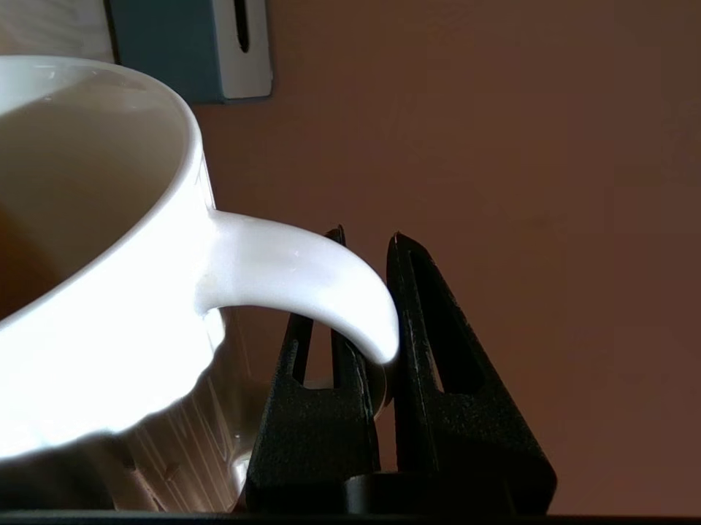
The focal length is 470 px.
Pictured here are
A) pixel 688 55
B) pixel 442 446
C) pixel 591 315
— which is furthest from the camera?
pixel 591 315

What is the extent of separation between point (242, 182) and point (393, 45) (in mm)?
204

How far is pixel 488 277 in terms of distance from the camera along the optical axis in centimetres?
46.6

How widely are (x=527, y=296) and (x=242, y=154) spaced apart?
0.322 m

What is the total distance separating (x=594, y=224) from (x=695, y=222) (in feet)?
0.251

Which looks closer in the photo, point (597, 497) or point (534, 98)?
point (534, 98)

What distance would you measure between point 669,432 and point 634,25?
374 millimetres

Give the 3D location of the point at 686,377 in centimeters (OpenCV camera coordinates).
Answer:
(31.2, 10.7, 44.3)

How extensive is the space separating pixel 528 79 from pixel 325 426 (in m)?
0.404

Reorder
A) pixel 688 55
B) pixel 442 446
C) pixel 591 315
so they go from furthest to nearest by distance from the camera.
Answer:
1. pixel 591 315
2. pixel 688 55
3. pixel 442 446

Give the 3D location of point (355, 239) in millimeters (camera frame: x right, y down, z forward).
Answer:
(5, -24, 490)

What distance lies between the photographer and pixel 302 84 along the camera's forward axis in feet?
1.488

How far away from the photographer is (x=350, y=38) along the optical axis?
16.87 inches

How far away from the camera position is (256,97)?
16.90 inches

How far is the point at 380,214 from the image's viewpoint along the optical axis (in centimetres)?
47.5

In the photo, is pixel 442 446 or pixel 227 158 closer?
pixel 442 446

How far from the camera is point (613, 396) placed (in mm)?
468

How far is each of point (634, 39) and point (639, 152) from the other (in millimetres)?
88

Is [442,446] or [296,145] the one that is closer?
[442,446]

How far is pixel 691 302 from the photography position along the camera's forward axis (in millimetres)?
422

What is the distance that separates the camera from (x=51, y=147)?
0.105 meters

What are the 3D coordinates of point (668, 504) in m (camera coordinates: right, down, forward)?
(0.328, 0.251, 0.490)

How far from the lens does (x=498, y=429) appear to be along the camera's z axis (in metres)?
0.072
